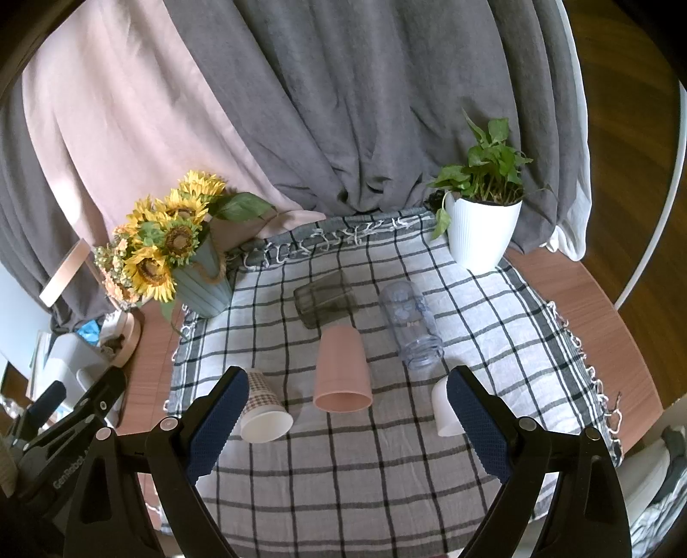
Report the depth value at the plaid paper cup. Approximately 289 millimetres.
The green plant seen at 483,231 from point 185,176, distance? Approximately 542 millimetres.
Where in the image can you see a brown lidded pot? Brown lidded pot not found.
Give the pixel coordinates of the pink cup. 342,371
